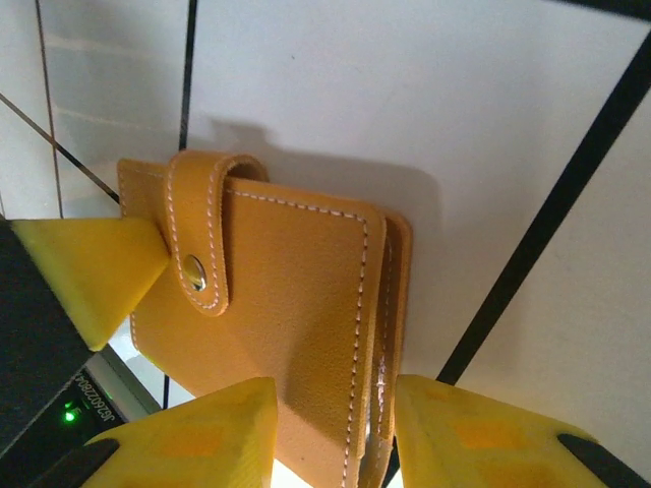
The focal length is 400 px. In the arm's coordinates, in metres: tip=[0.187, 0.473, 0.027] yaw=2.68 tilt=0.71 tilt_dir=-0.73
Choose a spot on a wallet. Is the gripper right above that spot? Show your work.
Wallet: pixel (296, 295)
Spot straight below the gripper: (334, 396)
Gap right in the picture ≈ -0.008 m
Gap up in the picture ≈ 0.024 m
Picture right, in the arm's axes = (cos(yaw), sin(yaw)) = (cos(2.68), sin(2.68)) = (-0.895, 0.445)
Picture up, in the arm's axes = (-sin(yaw), cos(yaw)) = (-0.445, -0.895)
Move = gap right × picture right + gap up × picture up = -0.008 × (-0.895, 0.445) + 0.024 × (-0.445, -0.895) = (-0.004, -0.025) m
Goal = tip + move = (0.187, 0.473) + (-0.004, -0.025) = (0.183, 0.448) m
Length of the move = √((-0.004)² + (-0.025)²) = 0.025 m
Lined up (within 0.02 m)? 0.025 ≥ 0.02, so no
